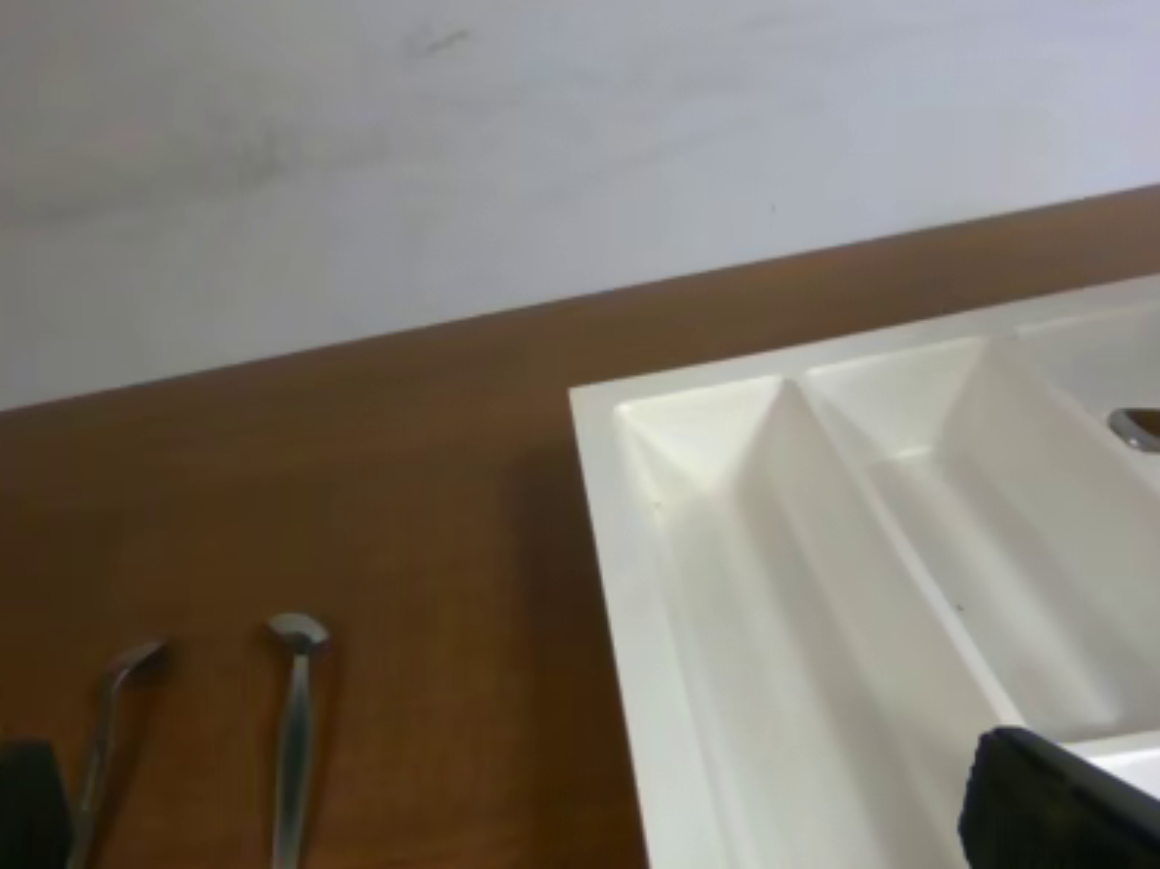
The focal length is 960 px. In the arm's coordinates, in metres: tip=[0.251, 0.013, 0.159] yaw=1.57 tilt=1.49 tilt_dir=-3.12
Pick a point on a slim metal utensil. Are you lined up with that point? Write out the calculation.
Slim metal utensil: at (301, 632)
Spot straight below the gripper: below the image
Offset right in the image ~ -0.125 m
Offset up in the image ~ 0.229 m
Image right, in the arm's axes = (cos(yaw), sin(yaw)) = (cos(1.57), sin(1.57)) = (0.001, 1.000)
Image up, in the arm's axes = (-sin(yaw), cos(yaw)) = (-1.000, 0.001)
Move = offset right * image right + offset up * image up = -0.125 * (0.001, 1.000) + 0.229 * (-1.000, 0.001) = (-0.229, -0.125) m
Target = tip + move = (0.251, 0.013) + (-0.229, -0.125) = (0.022, -0.112) m
Distance to move = sqrt((-0.229)**2 + (-0.125)**2) = 0.261 m
Lined up (within 0.02 m)? 0.261 >= 0.02, so no
